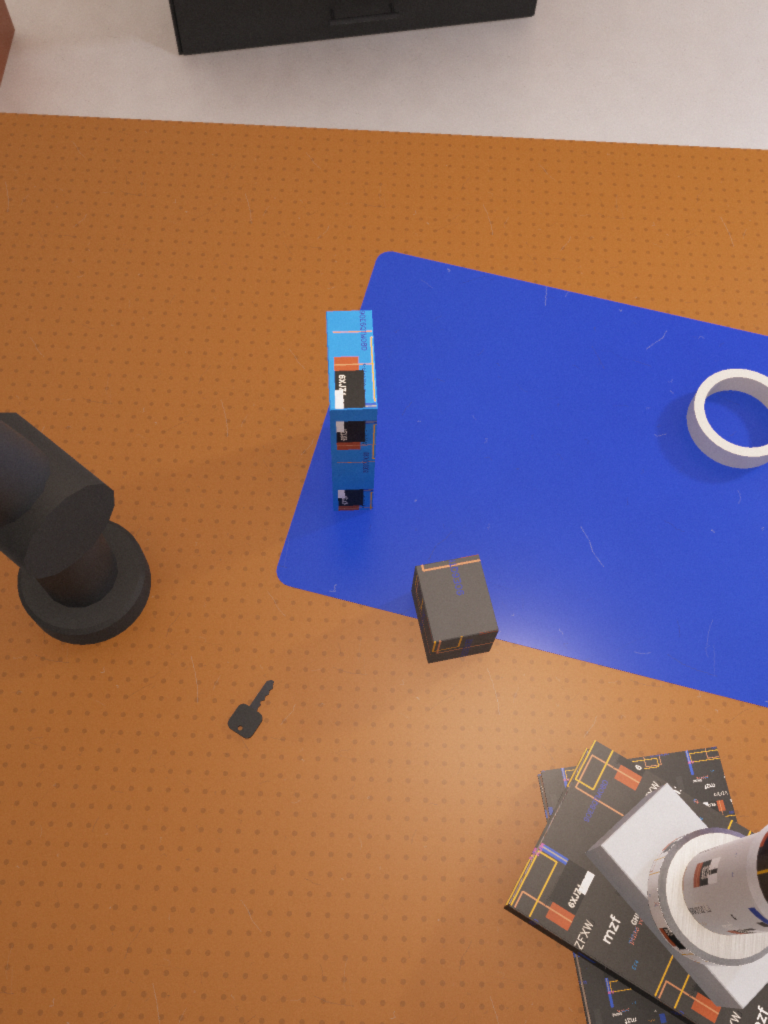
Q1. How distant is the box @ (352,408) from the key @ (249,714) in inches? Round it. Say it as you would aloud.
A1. eleven inches

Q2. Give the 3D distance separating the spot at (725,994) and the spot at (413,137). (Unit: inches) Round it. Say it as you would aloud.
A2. thirty-four inches

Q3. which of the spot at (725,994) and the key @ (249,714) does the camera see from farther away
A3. the key @ (249,714)

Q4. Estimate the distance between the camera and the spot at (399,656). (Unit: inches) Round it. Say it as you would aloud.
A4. thirty-four inches

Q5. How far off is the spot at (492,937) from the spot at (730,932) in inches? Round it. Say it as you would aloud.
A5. eight inches

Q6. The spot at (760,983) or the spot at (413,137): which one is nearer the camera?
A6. the spot at (760,983)

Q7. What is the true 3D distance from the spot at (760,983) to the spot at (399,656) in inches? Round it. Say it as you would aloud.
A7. fourteen inches

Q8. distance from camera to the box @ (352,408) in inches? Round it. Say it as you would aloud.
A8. twenty-nine inches

